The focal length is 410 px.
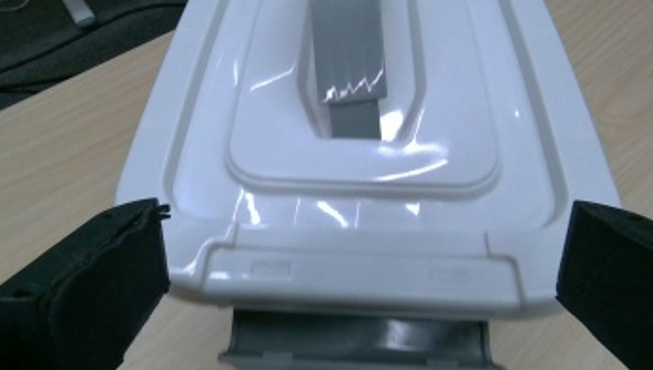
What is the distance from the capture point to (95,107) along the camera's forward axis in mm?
350

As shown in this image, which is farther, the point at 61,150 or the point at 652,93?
the point at 652,93

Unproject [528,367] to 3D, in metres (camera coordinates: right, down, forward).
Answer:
(0.112, 0.101, 0.225)

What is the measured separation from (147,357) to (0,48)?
1701mm

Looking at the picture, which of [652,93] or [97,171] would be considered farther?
[652,93]

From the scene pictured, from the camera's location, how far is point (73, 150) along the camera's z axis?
0.322 meters

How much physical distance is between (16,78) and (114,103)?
4.378 ft

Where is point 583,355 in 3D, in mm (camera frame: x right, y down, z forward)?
(144, 96, 228)

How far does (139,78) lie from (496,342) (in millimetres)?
351

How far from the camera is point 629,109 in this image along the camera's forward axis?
1.100ft

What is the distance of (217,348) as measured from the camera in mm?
233

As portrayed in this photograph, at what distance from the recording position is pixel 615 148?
312 mm

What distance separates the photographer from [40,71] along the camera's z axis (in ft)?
4.471

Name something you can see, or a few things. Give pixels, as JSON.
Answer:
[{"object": "white box lid", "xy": [369, 147]}]

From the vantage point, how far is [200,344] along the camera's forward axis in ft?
0.769

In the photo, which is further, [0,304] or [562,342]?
[562,342]

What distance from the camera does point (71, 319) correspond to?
0.060 metres

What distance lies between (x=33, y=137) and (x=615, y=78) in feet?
1.618
